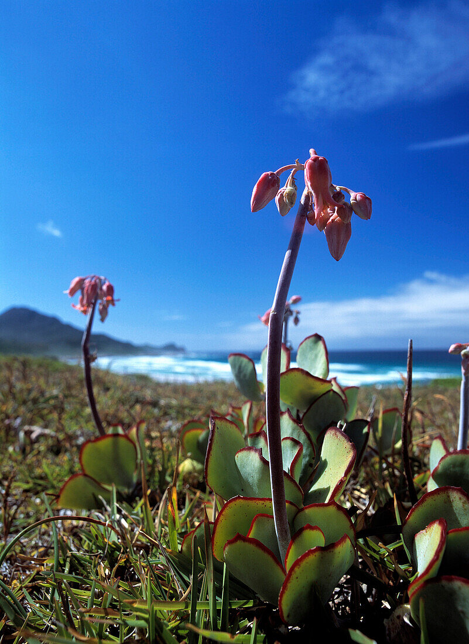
How wide is the pink flower at (319, 188) where the fingers would close on it? Roughly is fine. 0.02 meters
Along its longest axis, how long is the cluster of pink flowers at (320, 200)? Roughly is fine. 0.09 meters
The length of the pink flower at (319, 188) is what? Roughly is fine. 0.06 meters
